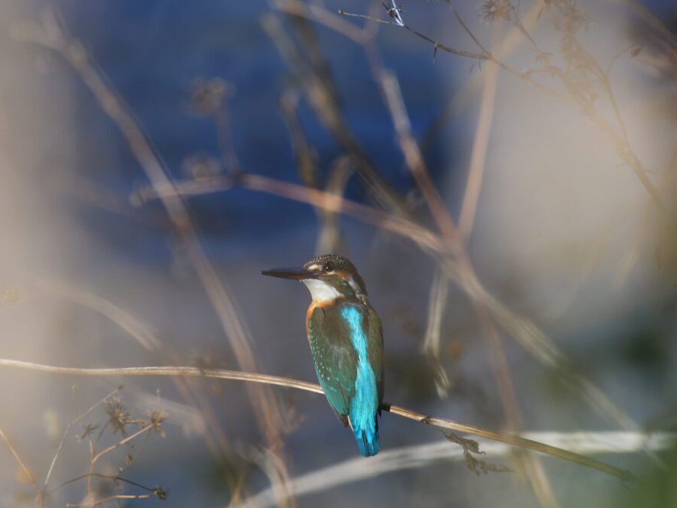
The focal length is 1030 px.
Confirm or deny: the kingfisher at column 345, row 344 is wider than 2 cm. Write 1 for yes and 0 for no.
1
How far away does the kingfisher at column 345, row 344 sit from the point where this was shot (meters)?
0.620 m
